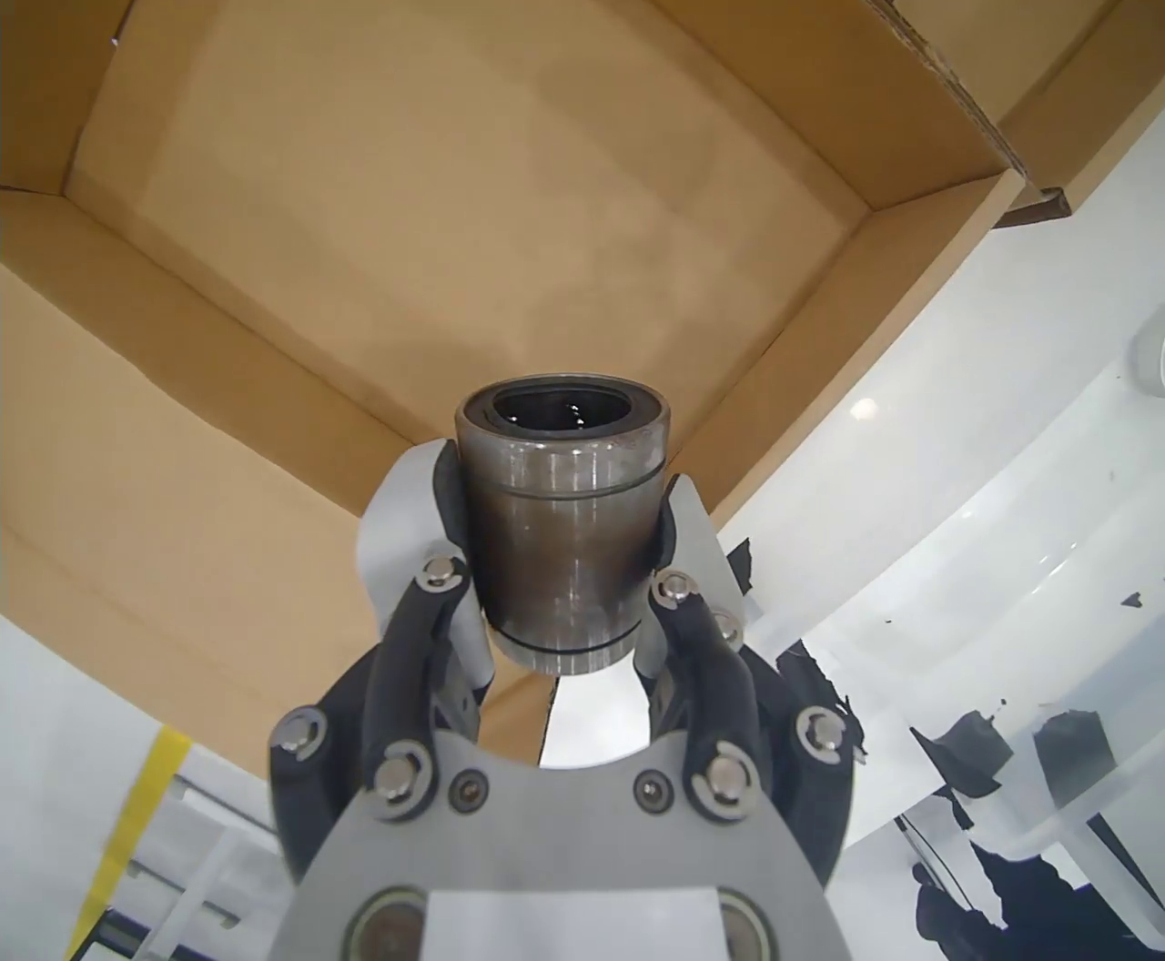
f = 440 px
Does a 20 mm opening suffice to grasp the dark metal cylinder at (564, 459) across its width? nope
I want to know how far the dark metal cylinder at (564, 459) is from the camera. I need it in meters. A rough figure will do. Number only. 0.09
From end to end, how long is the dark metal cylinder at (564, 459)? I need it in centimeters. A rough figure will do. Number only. 8
